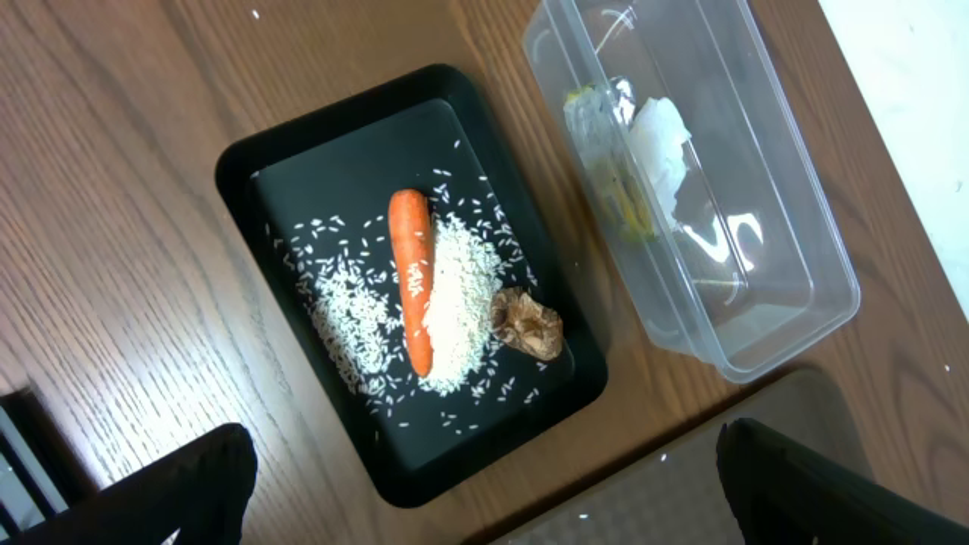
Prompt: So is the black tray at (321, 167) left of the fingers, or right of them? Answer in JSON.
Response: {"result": "left"}

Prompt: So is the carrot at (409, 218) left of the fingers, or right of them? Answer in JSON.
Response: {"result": "left"}

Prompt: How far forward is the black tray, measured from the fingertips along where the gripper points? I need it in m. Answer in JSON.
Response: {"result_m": 0.29}

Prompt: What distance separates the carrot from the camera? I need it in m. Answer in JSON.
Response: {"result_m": 0.35}

